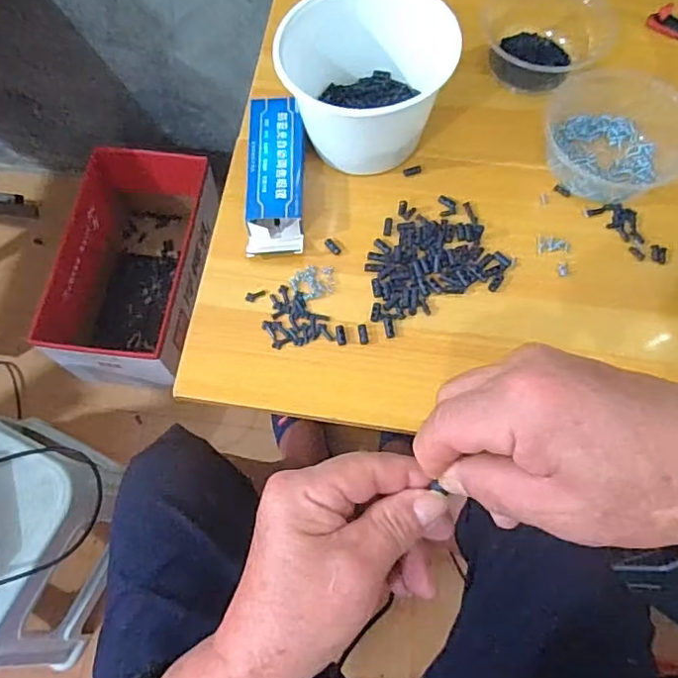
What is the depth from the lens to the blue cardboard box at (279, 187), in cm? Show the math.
Opposite edges: (276, 97), (274, 254)
Physical span parallel to the image plane ~ 16.1 cm
Span in pixels = sqrt((276 - 274)**2 + (254 - 97)**2) = 157 px
Focal length ~ 560 px
Depth = focal length * physical span / span in pixels = 560 * 16.1 / 157 = 57.4 cm
